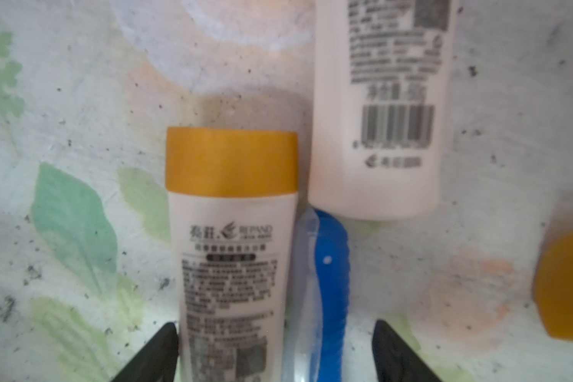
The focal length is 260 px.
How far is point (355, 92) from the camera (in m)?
0.063
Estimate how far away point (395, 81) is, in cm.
6.2
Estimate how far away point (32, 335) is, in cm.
11.2
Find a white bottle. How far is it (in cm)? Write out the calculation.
Position in the image: (241, 218)
Opposite edges: (177, 266), (288, 266)
Size in pixels = 288 - 177 = 111 px
Actual size ≈ 3.4 cm
Depth = focal length * actual size / size in pixels = 260 * 3.4 / 111 = 8.0 cm
